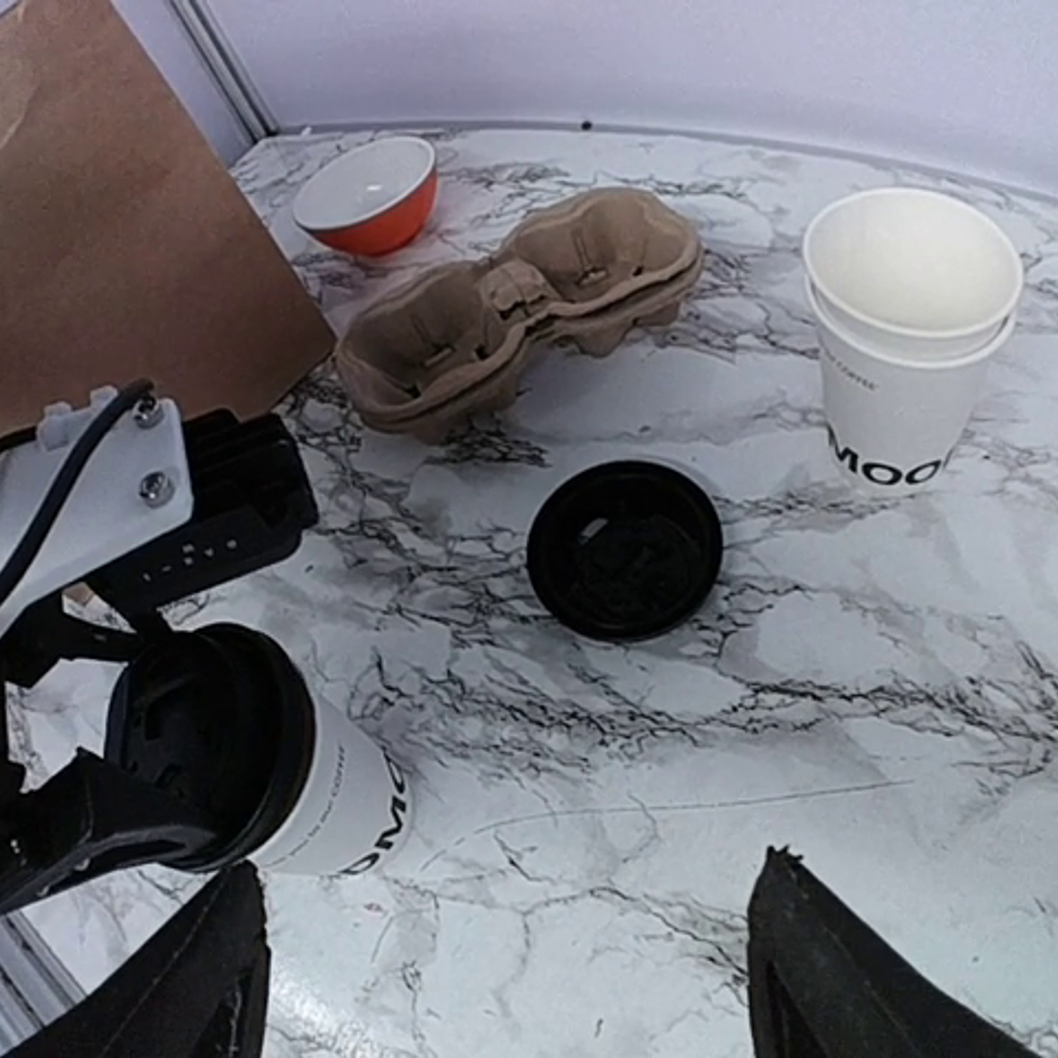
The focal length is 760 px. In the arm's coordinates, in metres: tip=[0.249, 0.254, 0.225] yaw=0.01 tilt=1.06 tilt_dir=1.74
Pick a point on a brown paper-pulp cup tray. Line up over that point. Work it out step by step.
Brown paper-pulp cup tray: pixel (602, 263)
Spot straight below the gripper: (660, 941)
Gap right in the image ≈ 0.013 m (as if seen from straight overhead; perspective puts the point's pixel left of the landing spot)
Gap up in the image ≈ 0.377 m
Image right, in the arm's axes = (cos(yaw), sin(yaw)) = (cos(0.01), sin(0.01)) = (1.000, 0.010)
Image up, in the arm's axes = (-sin(yaw), cos(yaw)) = (-0.010, 1.000)
Move = gap right × image right + gap up × image up = 0.013 × (1.000, 0.010) + 0.377 × (-0.010, 1.000) = (0.009, 0.377) m
Goal = tip + move = (0.249, 0.254) + (0.009, 0.377) = (0.258, 0.631) m
Distance to move = √(0.009² + 0.377²) = 0.377 m
Lined up before moving (within 0.02 m)? 0.377 ≥ 0.02, so no
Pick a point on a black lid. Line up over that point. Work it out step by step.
Black lid: pixel (629, 538)
Spot straight below the gripper: (660, 941)
Gap right in the image ≈ 0.003 m
Gap up in the image ≈ 0.184 m
Image right, in the arm's axes = (cos(yaw), sin(yaw)) = (cos(0.01), sin(0.01)) = (1.000, 0.010)
Image up, in the arm's axes = (-sin(yaw), cos(yaw)) = (-0.010, 1.000)
Move = gap right × image right + gap up × image up = 0.003 × (1.000, 0.010) + 0.184 × (-0.010, 1.000) = (0.001, 0.184) m
Goal = tip + move = (0.249, 0.254) + (0.001, 0.184) = (0.250, 0.438) m
Distance to move = √(0.001² + 0.184²) = 0.184 m
Lined up before moving (within 0.02 m)? 0.184 ≥ 0.02, so no
